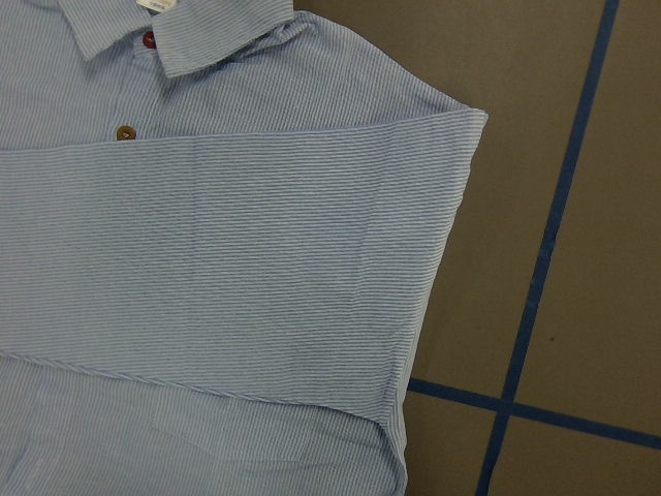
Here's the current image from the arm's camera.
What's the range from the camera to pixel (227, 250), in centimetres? 34.3 centimetres.
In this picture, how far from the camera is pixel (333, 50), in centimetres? 34.0 centimetres.
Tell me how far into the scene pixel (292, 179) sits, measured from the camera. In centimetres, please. 34.1 centimetres.
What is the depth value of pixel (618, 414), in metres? 0.352 metres.
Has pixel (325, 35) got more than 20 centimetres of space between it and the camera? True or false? True.
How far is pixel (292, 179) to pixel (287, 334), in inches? 4.4 inches.
